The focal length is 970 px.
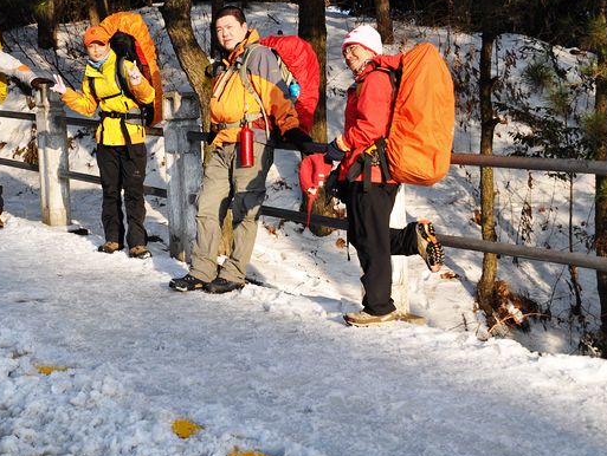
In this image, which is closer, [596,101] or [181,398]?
[181,398]

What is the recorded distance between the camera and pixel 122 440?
4.23m

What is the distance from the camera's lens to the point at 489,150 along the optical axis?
46.1ft

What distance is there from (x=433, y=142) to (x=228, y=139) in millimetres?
1790

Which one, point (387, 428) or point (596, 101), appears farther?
point (596, 101)

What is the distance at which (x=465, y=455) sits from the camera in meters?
4.11

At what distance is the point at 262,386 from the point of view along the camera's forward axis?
16.4 ft

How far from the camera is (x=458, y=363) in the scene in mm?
5411

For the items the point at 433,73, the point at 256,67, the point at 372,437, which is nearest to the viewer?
the point at 372,437

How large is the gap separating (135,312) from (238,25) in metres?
2.12

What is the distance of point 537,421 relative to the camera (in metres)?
4.53

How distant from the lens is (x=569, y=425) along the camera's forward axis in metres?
4.48

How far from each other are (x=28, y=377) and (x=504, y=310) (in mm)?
8687

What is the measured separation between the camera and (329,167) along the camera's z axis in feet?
20.6

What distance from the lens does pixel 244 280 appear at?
23.9ft

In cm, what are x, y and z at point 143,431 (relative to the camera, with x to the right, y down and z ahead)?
(-71, 90, 429)

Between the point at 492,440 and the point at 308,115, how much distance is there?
3.33 m

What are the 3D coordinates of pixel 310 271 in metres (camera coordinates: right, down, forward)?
(0.09, 0.57, 12.83)

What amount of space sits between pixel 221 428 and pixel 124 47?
15.3 feet

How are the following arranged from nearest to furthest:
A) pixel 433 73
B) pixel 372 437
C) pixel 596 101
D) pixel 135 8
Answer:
1. pixel 372 437
2. pixel 433 73
3. pixel 596 101
4. pixel 135 8

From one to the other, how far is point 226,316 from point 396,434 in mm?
2334

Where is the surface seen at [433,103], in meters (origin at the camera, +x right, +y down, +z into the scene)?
(0.75, -0.72, 5.64)

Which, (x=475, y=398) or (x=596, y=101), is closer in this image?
(x=475, y=398)
